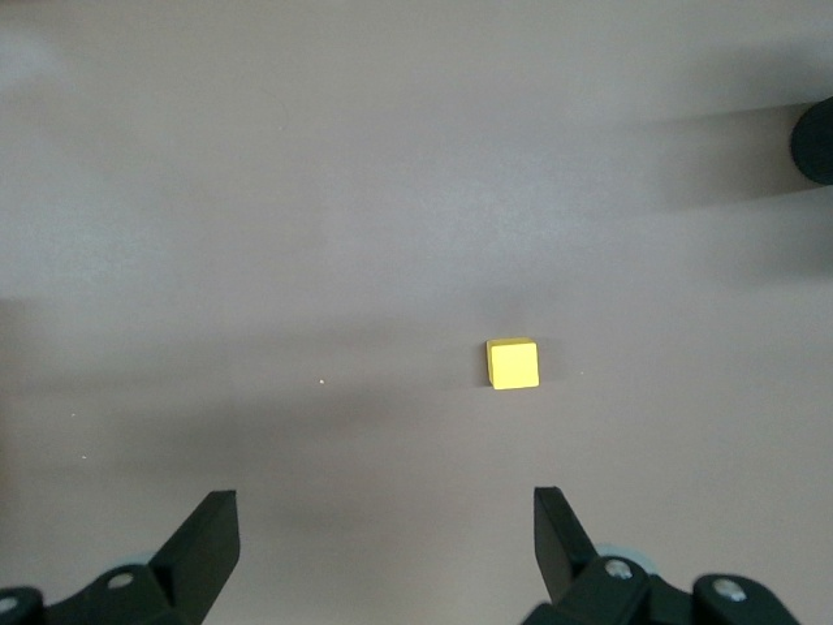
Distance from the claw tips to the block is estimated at 40 centimetres.
